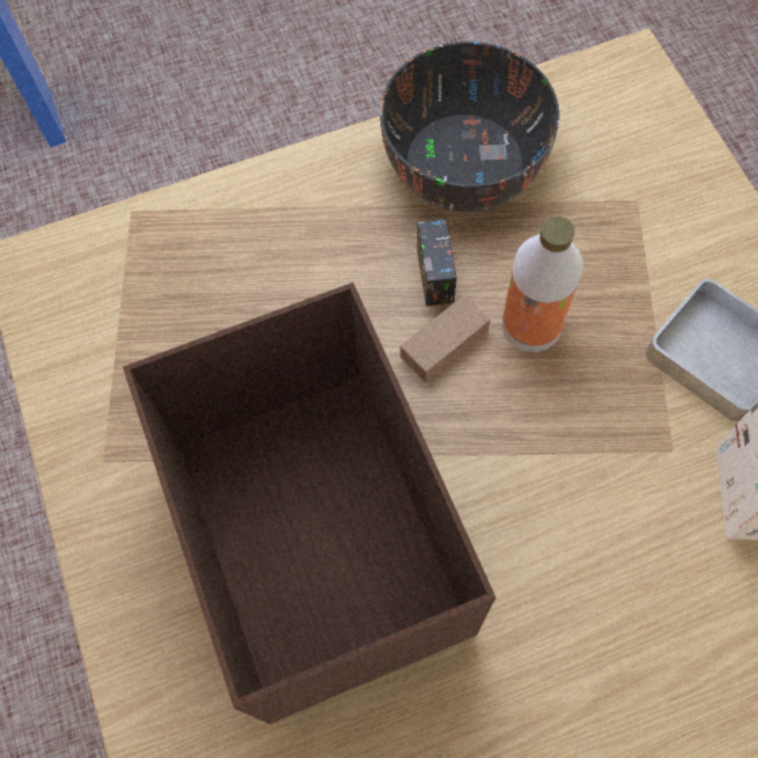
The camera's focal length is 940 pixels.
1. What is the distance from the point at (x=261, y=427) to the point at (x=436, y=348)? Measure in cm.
20
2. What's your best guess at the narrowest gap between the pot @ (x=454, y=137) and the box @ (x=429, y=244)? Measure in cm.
2
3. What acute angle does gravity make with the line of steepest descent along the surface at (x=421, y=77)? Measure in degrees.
10
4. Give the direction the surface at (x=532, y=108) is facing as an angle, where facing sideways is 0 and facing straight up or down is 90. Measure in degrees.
17
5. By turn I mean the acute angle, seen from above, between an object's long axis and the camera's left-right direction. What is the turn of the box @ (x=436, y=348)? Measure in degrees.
41
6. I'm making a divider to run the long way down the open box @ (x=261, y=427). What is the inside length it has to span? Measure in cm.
28
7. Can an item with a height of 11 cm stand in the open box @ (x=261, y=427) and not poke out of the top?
Yes.
